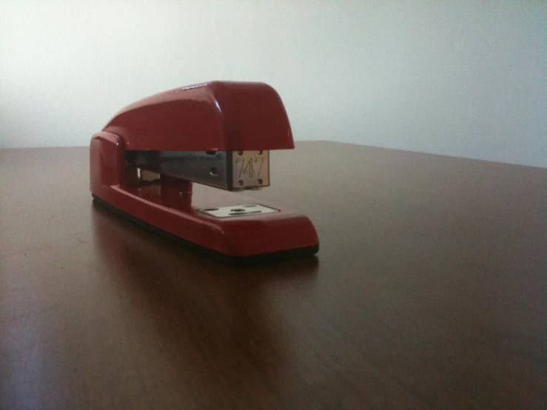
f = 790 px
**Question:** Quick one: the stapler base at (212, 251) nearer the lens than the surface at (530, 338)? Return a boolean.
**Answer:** False

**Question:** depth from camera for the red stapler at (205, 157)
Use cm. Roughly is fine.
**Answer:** 45

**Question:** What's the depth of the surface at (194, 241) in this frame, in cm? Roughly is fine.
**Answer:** 43

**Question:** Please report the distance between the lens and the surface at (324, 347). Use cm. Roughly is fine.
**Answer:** 31

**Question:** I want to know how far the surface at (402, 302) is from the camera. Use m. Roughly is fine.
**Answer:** 0.35

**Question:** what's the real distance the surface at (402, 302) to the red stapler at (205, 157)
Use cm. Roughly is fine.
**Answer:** 16

